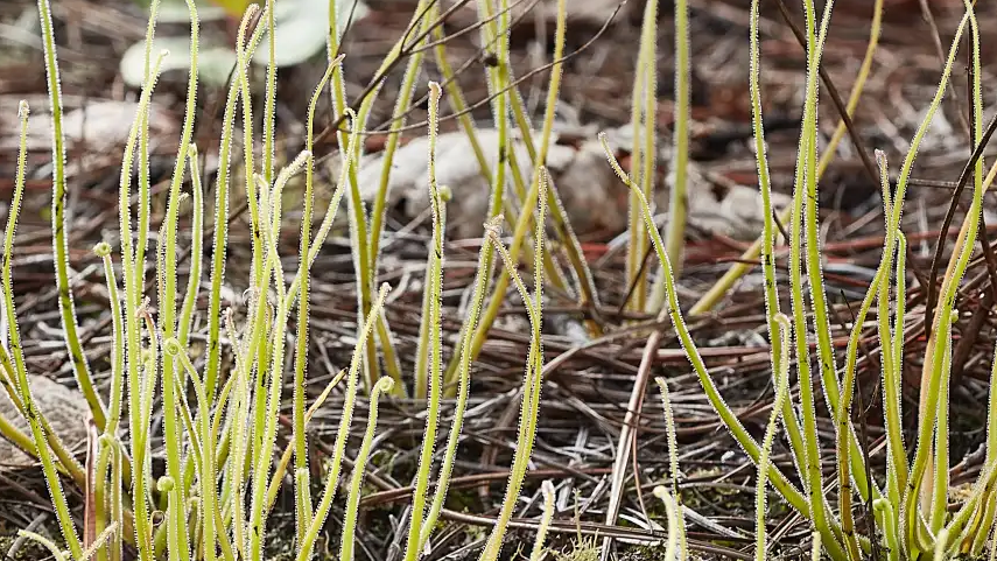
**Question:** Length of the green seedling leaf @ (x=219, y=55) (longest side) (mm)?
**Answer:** 45 mm

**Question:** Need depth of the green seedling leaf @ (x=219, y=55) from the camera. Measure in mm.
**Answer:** 496 mm

